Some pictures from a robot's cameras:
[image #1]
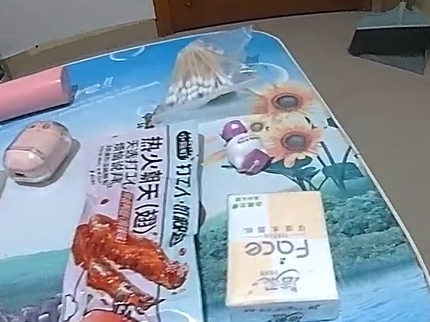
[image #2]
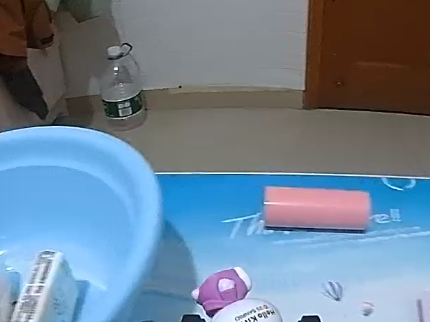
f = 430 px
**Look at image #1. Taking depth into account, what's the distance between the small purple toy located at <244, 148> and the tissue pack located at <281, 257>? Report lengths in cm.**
8.5 cm

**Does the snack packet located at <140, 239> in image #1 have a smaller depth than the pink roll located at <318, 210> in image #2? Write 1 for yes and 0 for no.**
1

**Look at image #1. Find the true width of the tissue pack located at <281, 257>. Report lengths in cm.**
4.6 cm

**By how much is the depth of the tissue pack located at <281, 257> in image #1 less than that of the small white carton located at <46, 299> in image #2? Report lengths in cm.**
4.9 cm

